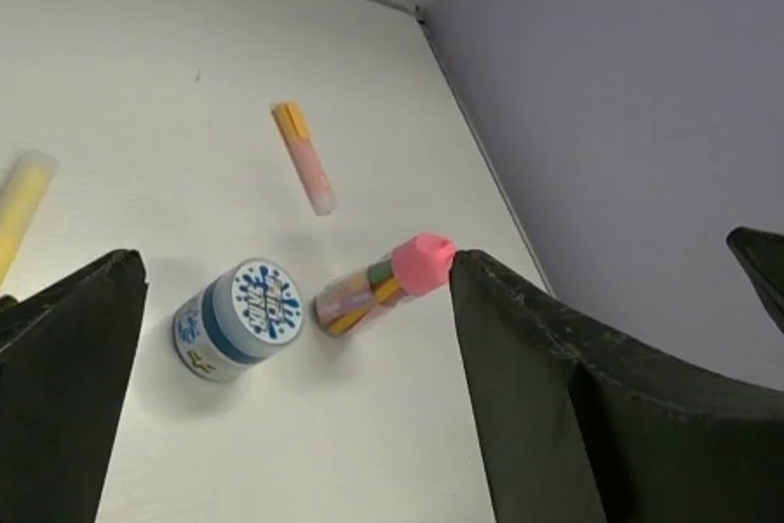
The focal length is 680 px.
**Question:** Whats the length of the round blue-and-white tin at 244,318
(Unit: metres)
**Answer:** I'd guess 0.090 metres.

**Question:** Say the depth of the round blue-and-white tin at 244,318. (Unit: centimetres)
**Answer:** Maybe 43.0 centimetres.

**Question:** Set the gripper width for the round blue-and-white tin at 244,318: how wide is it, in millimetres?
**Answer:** Maybe 60 millimetres.

